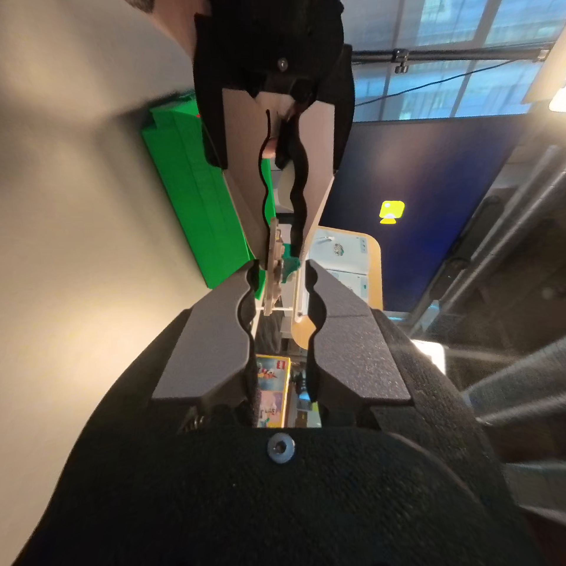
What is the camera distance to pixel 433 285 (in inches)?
76.55

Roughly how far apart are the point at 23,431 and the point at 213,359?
221 millimetres

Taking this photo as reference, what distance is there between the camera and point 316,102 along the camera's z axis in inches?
5.51

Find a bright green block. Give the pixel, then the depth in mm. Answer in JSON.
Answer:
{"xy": [196, 196], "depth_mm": 313}

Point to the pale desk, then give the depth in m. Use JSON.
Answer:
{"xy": [76, 214], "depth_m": 0.209}

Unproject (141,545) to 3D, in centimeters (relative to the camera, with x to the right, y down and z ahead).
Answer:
(-2.3, 4.2, 3.8)

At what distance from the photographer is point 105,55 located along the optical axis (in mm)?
229

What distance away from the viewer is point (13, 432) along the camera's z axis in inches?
6.81

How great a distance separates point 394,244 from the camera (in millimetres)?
1741

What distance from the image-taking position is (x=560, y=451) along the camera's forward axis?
86.24 inches

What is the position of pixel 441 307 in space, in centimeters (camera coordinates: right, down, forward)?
(232.6, 35.6, 348.0)

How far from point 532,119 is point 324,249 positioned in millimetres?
1294

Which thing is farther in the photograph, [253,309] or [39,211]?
[39,211]

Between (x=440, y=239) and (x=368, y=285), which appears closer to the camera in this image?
(x=368, y=285)

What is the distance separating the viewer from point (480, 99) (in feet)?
7.216

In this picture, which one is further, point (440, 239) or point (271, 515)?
point (440, 239)

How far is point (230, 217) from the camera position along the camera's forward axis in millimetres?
322

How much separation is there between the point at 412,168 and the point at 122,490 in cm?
162.6

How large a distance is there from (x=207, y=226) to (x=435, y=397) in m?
0.337
